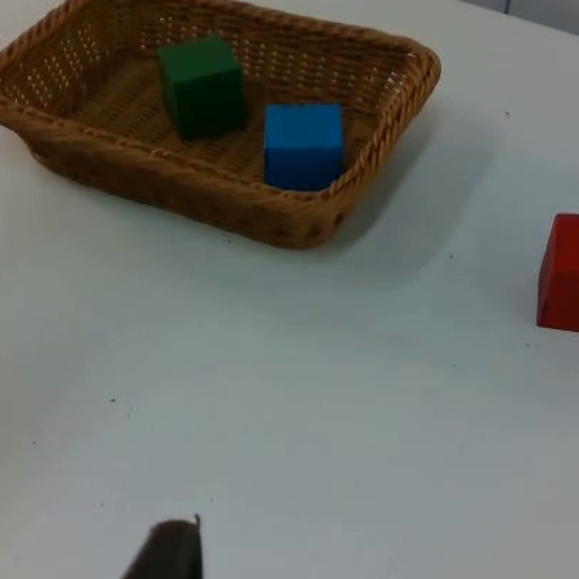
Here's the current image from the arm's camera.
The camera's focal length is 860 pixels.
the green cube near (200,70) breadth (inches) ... 2.3
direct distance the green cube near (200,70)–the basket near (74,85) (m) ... 0.123
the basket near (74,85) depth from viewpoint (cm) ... 67.4
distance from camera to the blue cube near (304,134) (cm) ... 54.8
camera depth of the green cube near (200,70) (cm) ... 60.5
